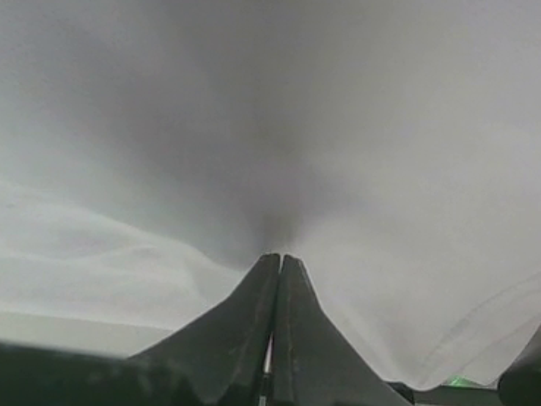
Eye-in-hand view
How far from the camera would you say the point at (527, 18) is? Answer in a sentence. It's 11.5 centimeters away.
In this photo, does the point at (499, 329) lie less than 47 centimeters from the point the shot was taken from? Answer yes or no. Yes.
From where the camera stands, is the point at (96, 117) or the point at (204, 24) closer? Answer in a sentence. That would be the point at (204, 24).
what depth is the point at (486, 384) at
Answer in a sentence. The depth is 27.8 centimeters.
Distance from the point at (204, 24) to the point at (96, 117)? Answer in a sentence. I'd say 3.9 centimeters.
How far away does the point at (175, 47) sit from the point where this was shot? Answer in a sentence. It's roughly 12.3 centimeters from the lens.
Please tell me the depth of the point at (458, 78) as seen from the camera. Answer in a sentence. It's 13.1 centimeters away.
